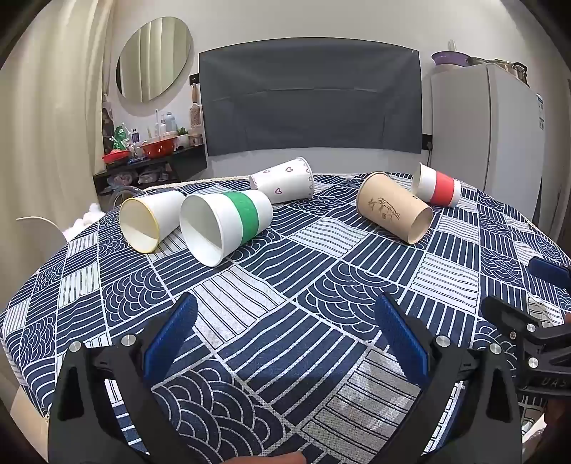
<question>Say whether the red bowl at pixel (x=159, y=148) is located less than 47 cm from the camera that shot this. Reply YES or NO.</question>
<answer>NO.</answer>
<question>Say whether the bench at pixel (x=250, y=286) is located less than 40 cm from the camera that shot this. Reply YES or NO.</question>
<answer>YES.</answer>
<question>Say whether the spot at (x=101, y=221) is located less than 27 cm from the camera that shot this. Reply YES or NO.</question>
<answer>NO.</answer>
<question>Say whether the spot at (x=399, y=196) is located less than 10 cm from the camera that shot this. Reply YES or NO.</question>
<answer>NO.</answer>
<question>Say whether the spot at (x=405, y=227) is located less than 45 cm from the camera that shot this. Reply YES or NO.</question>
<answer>YES.</answer>
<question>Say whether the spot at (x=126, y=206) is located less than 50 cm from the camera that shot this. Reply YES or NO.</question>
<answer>YES.</answer>
